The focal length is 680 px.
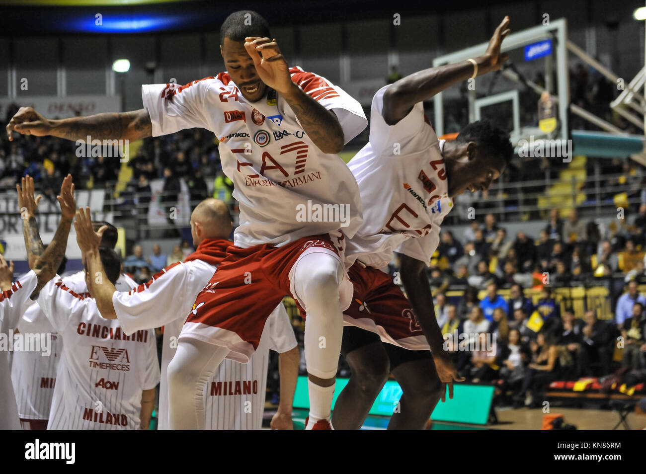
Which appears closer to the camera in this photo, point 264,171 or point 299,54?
point 264,171

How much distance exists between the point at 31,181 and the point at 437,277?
10014mm

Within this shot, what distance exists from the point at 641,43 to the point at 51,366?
18.9 meters

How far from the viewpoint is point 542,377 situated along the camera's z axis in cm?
991

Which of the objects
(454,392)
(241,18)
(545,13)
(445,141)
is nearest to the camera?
(241,18)

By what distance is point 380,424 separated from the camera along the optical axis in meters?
8.19

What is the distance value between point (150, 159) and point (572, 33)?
1266 centimetres

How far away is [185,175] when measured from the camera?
1778 cm

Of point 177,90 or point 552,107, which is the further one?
point 552,107

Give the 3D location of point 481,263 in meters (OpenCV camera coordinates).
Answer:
(2.94, 0.49, 12.58)

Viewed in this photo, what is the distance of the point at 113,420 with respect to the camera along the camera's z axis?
4.02 m

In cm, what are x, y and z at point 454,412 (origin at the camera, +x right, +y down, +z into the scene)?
(169, 226, 875)

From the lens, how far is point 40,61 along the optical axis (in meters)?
21.9

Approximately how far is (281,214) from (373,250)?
0.71 metres

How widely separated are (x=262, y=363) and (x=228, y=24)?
1992 mm

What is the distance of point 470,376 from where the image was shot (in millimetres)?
10352

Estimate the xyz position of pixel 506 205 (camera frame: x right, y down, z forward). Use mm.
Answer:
(4435, -752, 16453)

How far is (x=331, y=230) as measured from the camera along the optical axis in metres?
2.97

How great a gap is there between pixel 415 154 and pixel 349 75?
18.3 m

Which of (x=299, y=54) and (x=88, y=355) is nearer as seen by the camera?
(x=88, y=355)

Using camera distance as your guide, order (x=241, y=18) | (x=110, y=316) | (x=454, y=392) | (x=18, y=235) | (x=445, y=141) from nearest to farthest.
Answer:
(x=241, y=18) → (x=110, y=316) → (x=445, y=141) → (x=454, y=392) → (x=18, y=235)

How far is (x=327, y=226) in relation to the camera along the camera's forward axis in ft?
9.66
